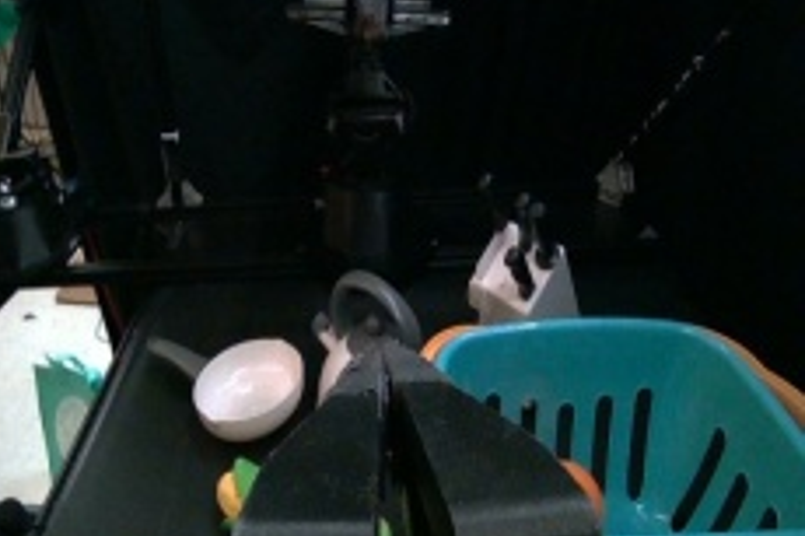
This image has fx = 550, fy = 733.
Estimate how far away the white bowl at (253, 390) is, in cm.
55.0
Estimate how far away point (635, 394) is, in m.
0.468
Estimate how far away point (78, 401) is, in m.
1.265
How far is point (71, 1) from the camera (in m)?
0.839
